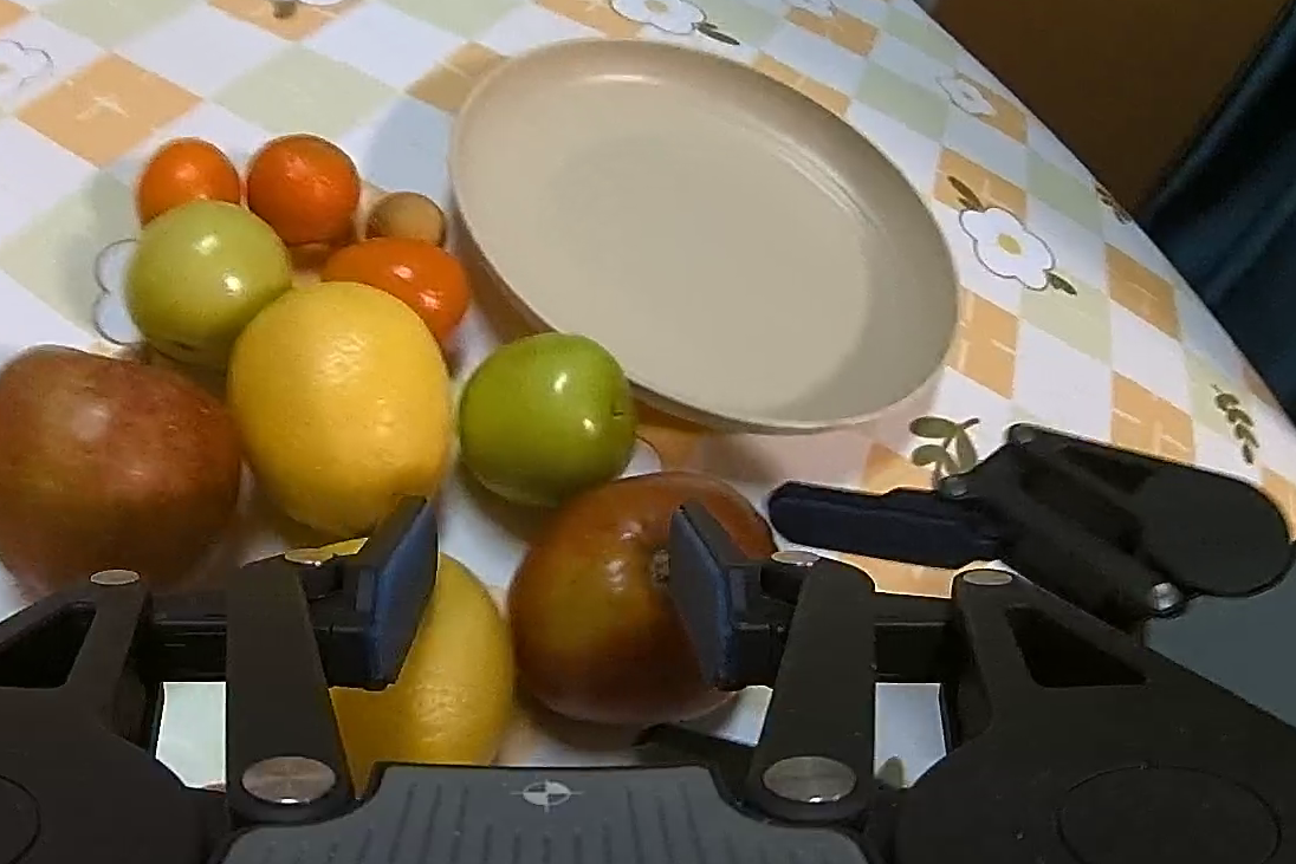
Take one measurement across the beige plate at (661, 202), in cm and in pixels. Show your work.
Physical span ≈ 19.0 cm
Opposite edges: (483, 79), (924, 381)
Span in pixels = √((924 − 483)² + (381 − 79)²) = 534 px
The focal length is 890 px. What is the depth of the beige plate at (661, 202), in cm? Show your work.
Depth = focal length × physical span / span in pixels = 890 × 19.0 / 534 = 31.7 cm
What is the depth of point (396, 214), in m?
0.266
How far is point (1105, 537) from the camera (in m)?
0.174
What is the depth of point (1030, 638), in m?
0.080
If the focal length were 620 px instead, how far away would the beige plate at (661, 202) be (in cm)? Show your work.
Depth = focal length × physical span / span in pixels = 620 × 19.0 / 534 = 22.1 cm
